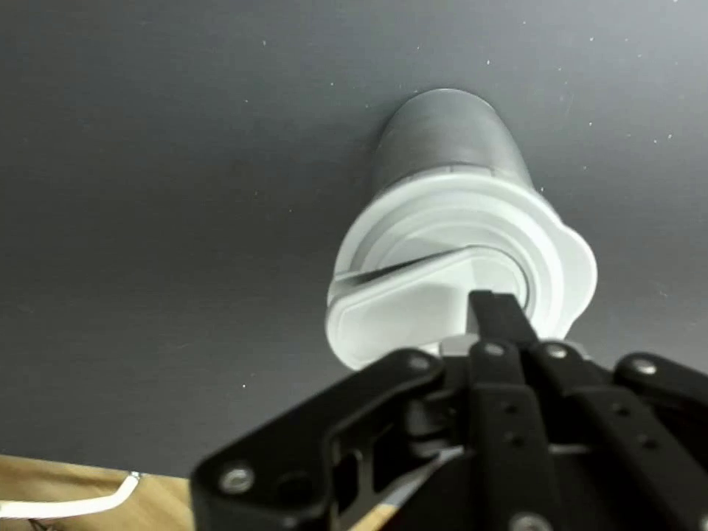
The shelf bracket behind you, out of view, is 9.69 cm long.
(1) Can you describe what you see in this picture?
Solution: A black gripper is close to a grey container with a pale lid on a dark grey surface, with some light brown wood at the bottom left.
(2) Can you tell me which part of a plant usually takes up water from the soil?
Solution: The roots
(3) What depth would a depth sensor at the camera report for the pale lid at (x=453, y=210) in cm?
Solution: about 17.9 centimeters
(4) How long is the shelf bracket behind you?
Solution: The shelf bracket is 9.69 cm long.
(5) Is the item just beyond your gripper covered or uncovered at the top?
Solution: It is covered, with its lid on.
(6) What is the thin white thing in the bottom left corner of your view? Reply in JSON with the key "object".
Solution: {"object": "cable"}
(7) Give me the depth of point (x=302, y=170). Give it in cm.
Solution: about 42.3 centimeters
